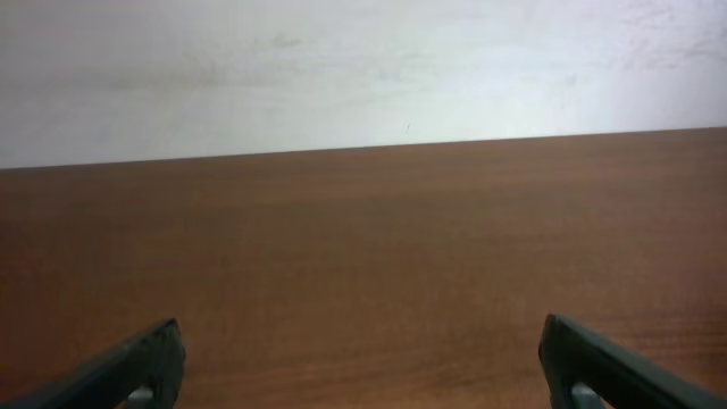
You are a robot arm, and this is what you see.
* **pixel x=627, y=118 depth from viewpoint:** 25 in
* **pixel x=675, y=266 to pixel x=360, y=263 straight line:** 13 in
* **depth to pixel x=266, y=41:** 21 in
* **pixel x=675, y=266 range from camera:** 15 in
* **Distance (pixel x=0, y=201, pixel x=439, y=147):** 25 in
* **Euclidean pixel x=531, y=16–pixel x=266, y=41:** 15 in
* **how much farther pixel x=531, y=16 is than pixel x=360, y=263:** 6 in
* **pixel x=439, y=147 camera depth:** 24 in
